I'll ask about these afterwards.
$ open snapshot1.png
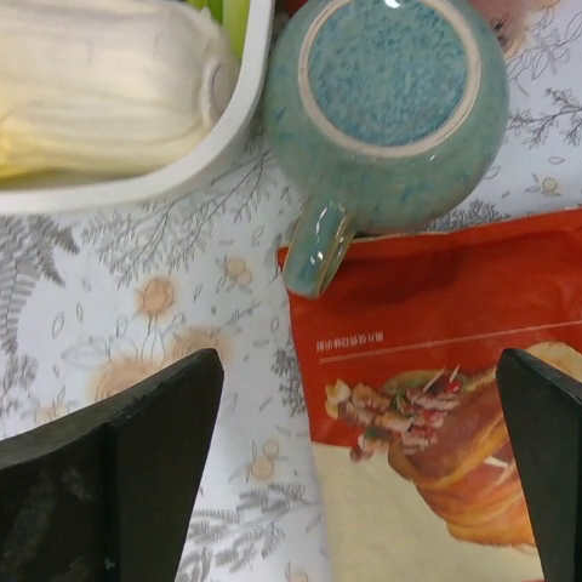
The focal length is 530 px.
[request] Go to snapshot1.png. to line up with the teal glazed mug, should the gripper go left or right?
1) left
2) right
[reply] 2
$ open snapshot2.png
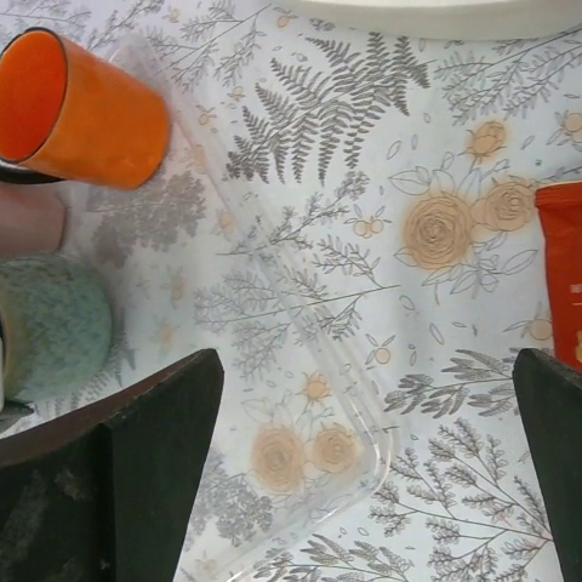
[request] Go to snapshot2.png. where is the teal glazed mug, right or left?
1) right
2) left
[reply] 2
